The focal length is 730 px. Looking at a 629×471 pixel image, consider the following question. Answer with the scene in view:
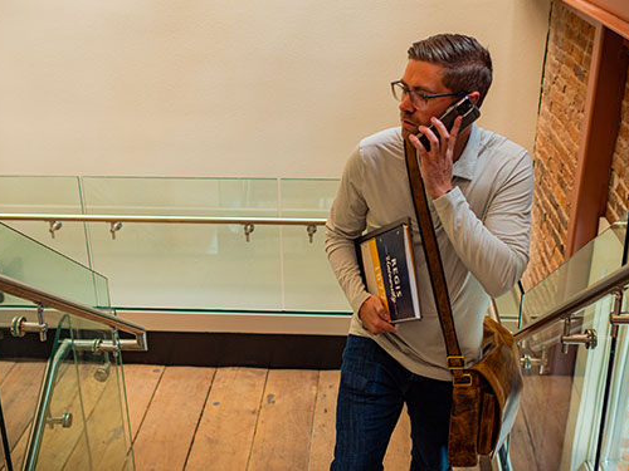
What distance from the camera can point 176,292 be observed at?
4801mm

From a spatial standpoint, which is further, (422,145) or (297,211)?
(297,211)

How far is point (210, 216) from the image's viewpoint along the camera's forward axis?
4643 mm

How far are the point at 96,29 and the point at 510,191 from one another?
164 inches

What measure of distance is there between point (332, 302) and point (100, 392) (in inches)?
77.2

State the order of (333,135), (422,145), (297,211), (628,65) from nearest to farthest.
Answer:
(422,145), (628,65), (297,211), (333,135)

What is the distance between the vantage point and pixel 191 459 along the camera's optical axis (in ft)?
12.8

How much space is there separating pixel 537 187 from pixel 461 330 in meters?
3.22

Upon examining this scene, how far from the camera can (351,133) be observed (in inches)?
213

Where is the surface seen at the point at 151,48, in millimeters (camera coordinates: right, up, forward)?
(-1178, 1356, 5303)

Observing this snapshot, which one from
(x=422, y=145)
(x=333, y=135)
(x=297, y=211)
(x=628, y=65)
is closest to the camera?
(x=422, y=145)

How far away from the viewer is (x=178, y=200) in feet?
15.4

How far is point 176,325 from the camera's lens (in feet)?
16.0

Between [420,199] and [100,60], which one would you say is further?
[100,60]

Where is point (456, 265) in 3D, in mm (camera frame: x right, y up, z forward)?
(404, -86, 2086)

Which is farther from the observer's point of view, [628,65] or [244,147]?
[244,147]

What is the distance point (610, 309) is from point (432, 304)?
0.50 meters

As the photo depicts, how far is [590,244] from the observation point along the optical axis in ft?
7.19

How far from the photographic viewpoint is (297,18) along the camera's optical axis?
5.17 m

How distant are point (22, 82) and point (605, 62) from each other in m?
4.10

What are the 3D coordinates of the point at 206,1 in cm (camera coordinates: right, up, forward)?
(-76, 165, 517)

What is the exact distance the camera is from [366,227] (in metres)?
2.39

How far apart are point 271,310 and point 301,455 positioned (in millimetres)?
1146
